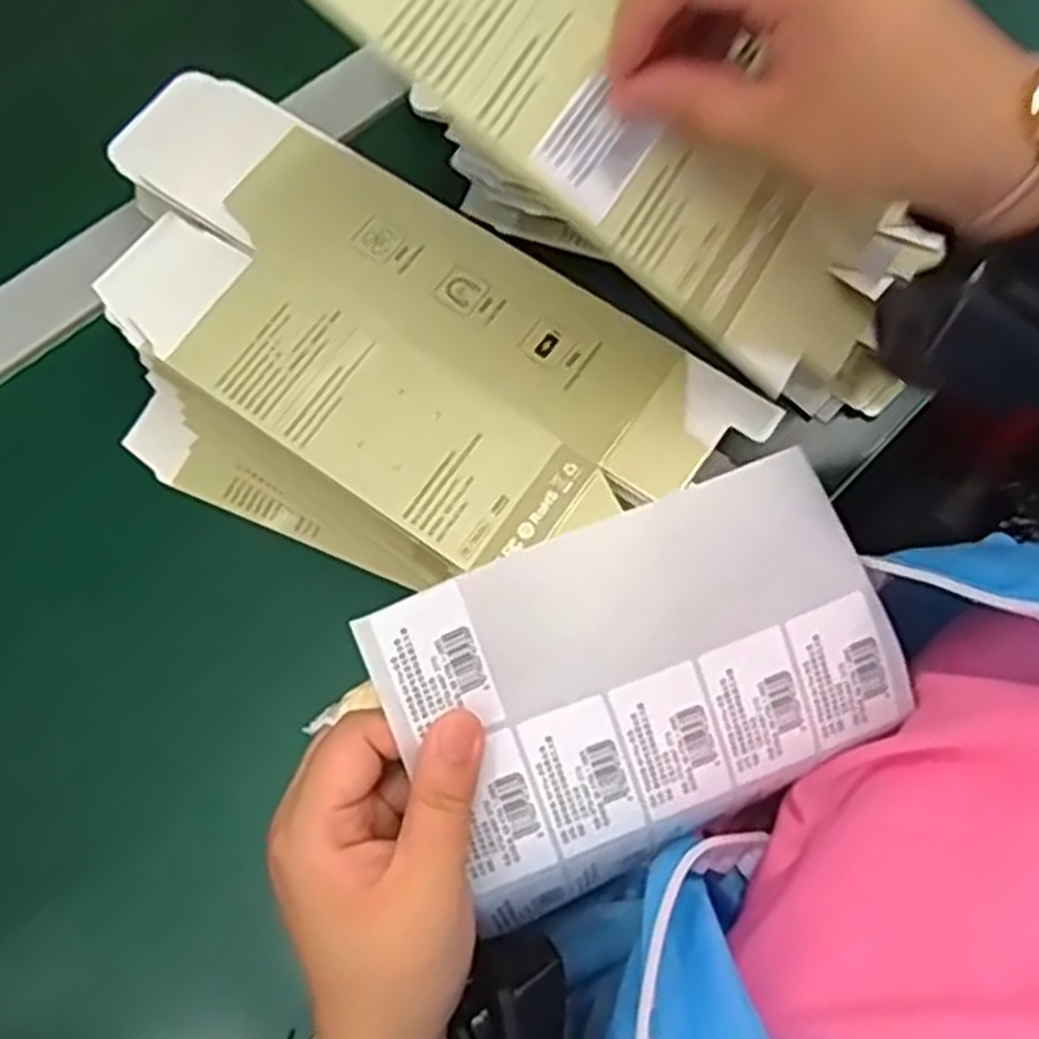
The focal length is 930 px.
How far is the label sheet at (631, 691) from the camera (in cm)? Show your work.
Endpoints: (409, 770), (863, 563)
True size ≈ 16.6 cm
Apparent size = √((863 − 409)² + (770 − 563)²) = 499 px
Distance = focal length × true size / apparent size = 930 × 16.6 / 499 = 30.9 cm
